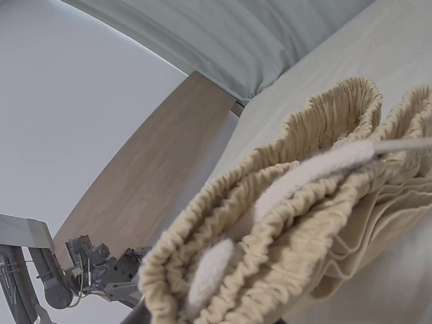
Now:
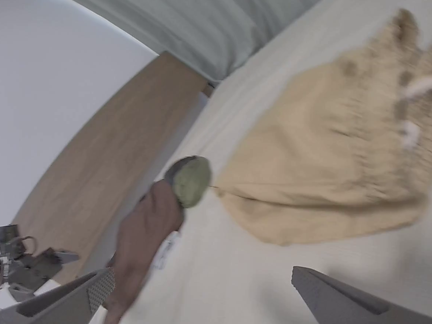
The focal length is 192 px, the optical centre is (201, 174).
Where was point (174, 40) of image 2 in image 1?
[204, 60]
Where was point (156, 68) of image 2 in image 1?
[188, 88]
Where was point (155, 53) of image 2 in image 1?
[185, 74]
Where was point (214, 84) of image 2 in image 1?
[242, 103]
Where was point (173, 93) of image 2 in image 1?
[205, 112]
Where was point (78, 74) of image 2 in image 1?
[114, 94]
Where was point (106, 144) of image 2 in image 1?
[147, 162]
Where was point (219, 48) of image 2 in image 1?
[248, 68]
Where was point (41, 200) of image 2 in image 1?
[85, 216]
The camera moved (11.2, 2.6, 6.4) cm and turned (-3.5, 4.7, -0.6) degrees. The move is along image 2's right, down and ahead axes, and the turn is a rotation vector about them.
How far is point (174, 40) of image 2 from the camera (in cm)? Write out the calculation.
Same point in image 1: (204, 60)
Lens distortion: too large to triangulate
Estimated depth ≈ 114.5 cm
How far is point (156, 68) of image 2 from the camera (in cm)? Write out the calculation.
Same point in image 1: (188, 88)
Lens distortion: too large to triangulate
Estimated depth ≈ 115.5 cm
